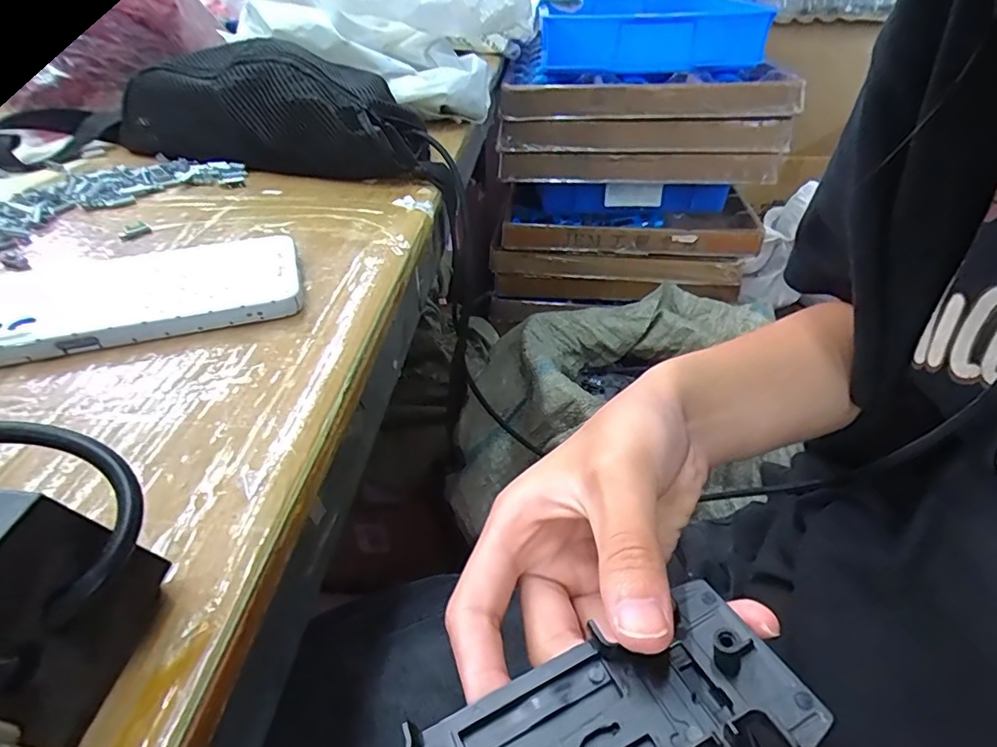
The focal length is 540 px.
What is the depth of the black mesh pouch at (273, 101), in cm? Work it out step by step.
Opposite edges: (124, 87), (425, 128)
True span ~ 26.6 cm
Span in pixels = sqrt((425 - 124)**2 + (128 - 87)**2) = 304 px
Distance = focal length * true span / span in pixels = 540 * 26.6 / 304 = 47.2 cm
